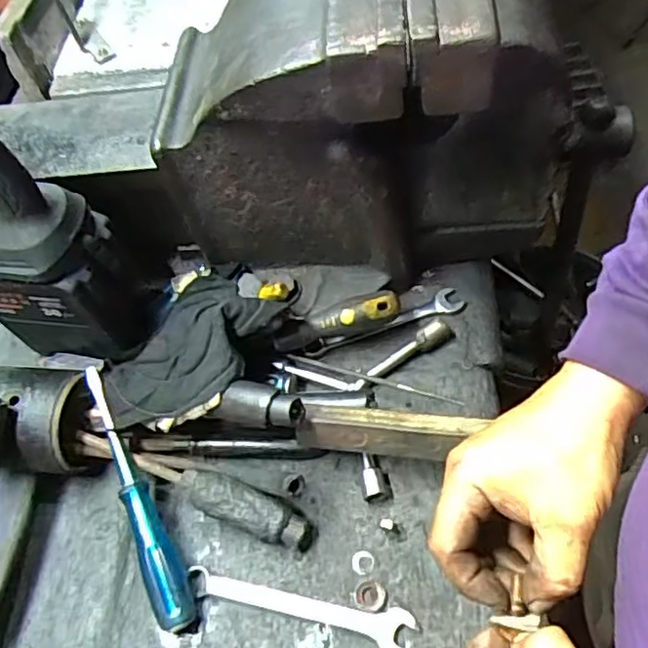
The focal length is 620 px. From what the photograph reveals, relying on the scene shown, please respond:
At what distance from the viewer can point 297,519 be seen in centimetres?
46.0

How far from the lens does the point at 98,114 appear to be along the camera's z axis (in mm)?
540

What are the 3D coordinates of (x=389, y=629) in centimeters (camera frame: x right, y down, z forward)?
(4.5, 20.8, 43.1)

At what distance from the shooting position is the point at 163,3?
859 mm

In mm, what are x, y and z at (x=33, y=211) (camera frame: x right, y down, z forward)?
(-204, -80, 446)

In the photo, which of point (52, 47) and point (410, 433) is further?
point (52, 47)

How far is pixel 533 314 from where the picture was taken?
1.110 metres

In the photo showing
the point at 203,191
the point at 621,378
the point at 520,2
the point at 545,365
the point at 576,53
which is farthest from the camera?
the point at 576,53

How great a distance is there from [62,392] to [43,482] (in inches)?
3.65

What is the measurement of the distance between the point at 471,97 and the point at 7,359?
0.495m

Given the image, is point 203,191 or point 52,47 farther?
point 52,47

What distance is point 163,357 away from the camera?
0.498 meters

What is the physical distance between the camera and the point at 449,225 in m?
0.537

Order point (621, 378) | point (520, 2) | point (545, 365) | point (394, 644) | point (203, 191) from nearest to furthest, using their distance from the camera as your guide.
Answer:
point (621, 378)
point (520, 2)
point (394, 644)
point (203, 191)
point (545, 365)

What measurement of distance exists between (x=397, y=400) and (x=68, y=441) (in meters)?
0.260

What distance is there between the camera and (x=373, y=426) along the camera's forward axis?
1.486 feet

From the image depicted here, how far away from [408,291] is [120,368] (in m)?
0.257

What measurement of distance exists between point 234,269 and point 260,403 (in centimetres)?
15.7

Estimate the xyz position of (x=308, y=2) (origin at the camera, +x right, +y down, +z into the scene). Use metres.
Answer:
(-0.009, -0.205, 0.392)

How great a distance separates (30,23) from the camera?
75.3cm

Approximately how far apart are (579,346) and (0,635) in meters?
0.455

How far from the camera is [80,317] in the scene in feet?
1.686

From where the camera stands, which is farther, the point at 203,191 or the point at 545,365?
the point at 545,365
